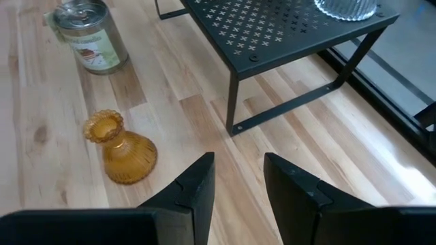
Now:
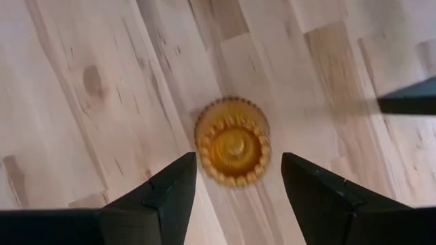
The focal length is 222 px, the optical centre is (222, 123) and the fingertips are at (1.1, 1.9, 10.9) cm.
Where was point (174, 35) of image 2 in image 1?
[101, 107]
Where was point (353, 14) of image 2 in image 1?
[206, 89]
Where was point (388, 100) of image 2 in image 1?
[233, 128]
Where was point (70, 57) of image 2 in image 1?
[30, 123]
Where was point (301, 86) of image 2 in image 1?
[178, 126]
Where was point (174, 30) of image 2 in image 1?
[102, 105]
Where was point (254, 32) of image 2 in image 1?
[150, 102]
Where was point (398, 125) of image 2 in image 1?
[243, 142]
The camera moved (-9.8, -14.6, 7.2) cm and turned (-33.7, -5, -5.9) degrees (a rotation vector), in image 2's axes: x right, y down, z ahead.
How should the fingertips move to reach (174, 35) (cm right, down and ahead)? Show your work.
Match in image 1: (101, 107)
Lens distortion: small
Corrected for the turn = (101, 107) rotated by (33.7, 5, 5.9) degrees = (107, -60)
Disparity in y = -60 - 35 = -95 px
Pixels from centre = -60 - 123 = -183 px
Depth = (focal length × move down - pixels from centre × move ahead) / disparity = (222 × (-14.6) - (-183) × 7.2) / (-95) = (-3241.2 - (-1317.6)) / (-95) = -1923.6 / (-95) = 20.2 cm
Right of the camera = (x - centre x) × depth / focal length = (174 - 222) × 20.2 / 222 = -4.4 cm
Down from the camera = (y - centre y) × depth / focal length = (35 - 123) × 20.2 / 222 = -8.0 cm
Offset = (right, down, depth) - fingertips = (-4.4, -8.0, 20.2) - (1.1, 1.9, 10.9) = (-5.5, -9.9, 9.3) cm
Would the fingertips close on that exact spot? no
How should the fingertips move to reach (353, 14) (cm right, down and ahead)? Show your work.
Match in image 1: (206, 89)
Lens distortion: small
Corrected for the turn = (206, 89) rotated by (33.7, 5, 5.9) degrees = (237, -80)
Disparity in x = 237 - 353 = -116 px
Pixels from centre = 237 - 222 = 15 px
Depth = (focal length × move right - pixels from centre × move ahead) / disparity = (222 × (-9.8) - 15 × 7.2) / (-116) = (-2175.6 - 108) / (-116) = -2283.6 / (-116) = 19.7 cm
Right of the camera ≈ 11.8 cm
Down from the camera ≈ -9.8 cm
Offset = (right, down, depth) - fingertips = (11.8, -9.8, 19.7) - (1.1, 1.9, 10.9) = (10.7, -11.7, 8.8) cm
Would the fingertips close on that exact spot? no
